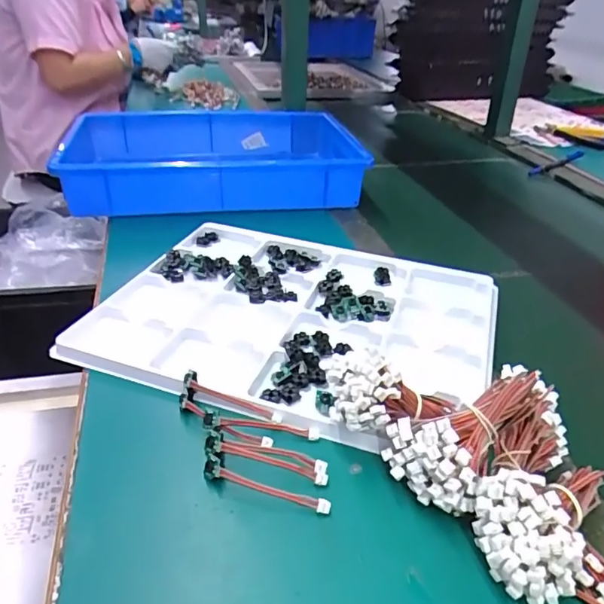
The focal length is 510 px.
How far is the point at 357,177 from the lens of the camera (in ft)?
2.360

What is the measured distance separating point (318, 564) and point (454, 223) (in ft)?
2.196

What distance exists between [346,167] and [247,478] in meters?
0.482

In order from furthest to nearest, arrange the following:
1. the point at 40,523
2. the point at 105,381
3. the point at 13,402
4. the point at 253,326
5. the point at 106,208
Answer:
the point at 13,402, the point at 106,208, the point at 40,523, the point at 253,326, the point at 105,381

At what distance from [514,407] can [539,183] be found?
2.542ft

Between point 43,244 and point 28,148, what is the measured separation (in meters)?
0.349

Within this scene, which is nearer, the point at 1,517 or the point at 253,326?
the point at 253,326

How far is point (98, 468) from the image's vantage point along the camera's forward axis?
1.267 feet

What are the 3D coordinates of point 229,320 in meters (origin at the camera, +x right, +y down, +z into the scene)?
(-0.071, 0.018, 0.500)

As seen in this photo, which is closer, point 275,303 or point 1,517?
point 275,303

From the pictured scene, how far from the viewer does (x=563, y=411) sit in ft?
2.453

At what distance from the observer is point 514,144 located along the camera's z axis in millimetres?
1131

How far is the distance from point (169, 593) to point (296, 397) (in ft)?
0.555

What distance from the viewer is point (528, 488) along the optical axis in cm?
29.3

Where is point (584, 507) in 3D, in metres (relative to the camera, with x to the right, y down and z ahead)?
(0.177, 0.129, 0.321)

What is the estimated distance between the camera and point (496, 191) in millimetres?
1156

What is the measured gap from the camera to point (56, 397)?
76.3cm

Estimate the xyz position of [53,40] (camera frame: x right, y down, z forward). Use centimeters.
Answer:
(-54.2, -56.9, 111.8)

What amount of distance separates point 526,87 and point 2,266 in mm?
1475

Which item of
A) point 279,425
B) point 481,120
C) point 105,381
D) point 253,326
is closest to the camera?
point 279,425

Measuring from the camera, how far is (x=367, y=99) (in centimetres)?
167.1

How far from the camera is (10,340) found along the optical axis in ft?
3.192

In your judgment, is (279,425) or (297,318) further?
(297,318)
